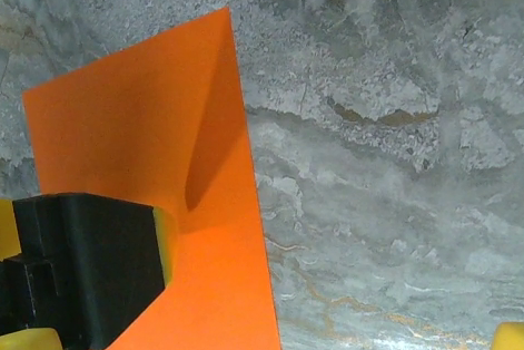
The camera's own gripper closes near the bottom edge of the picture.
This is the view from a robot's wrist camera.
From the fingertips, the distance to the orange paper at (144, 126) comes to 164mm.
